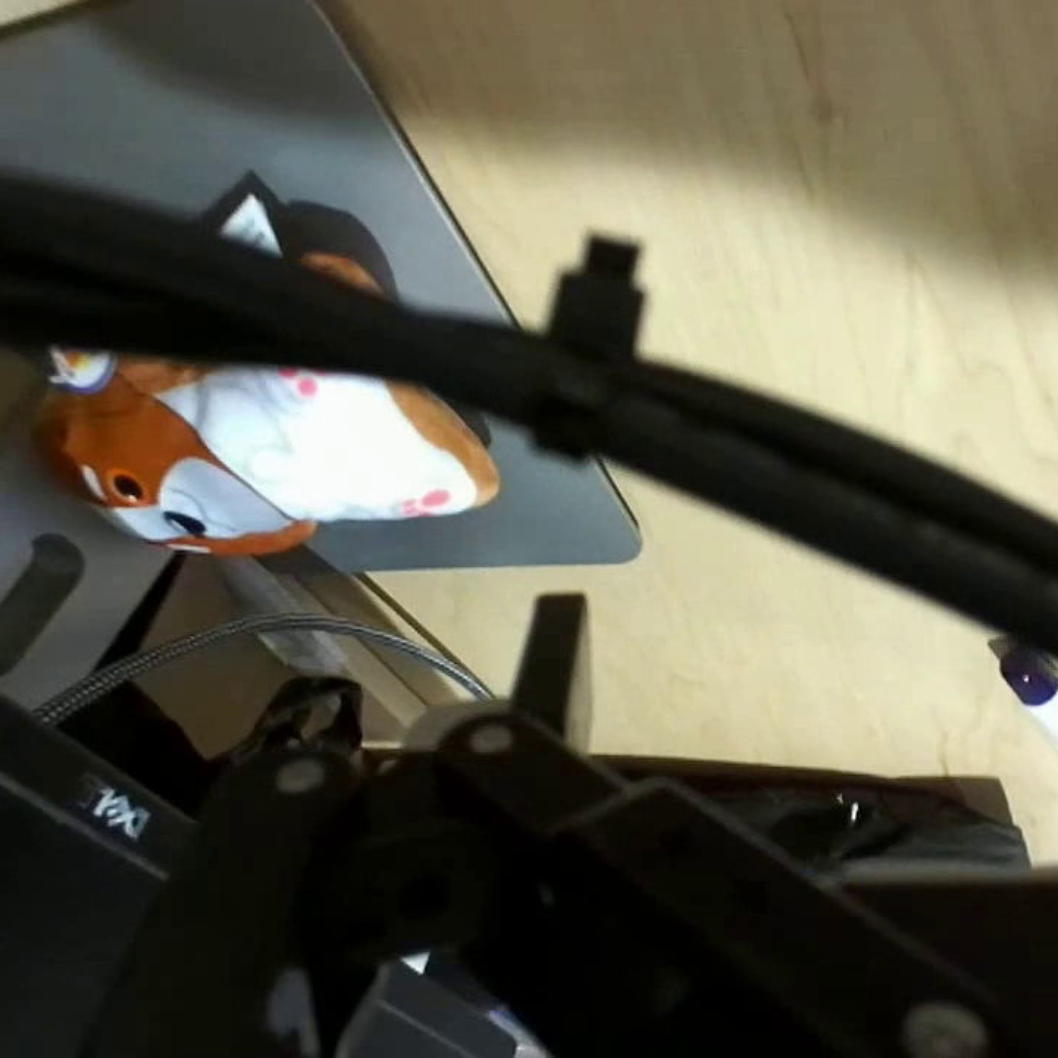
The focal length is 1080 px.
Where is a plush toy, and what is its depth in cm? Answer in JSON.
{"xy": [224, 457], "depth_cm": 29.9}
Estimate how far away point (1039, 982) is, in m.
0.084
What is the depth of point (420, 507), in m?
0.341
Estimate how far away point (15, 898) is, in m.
0.256
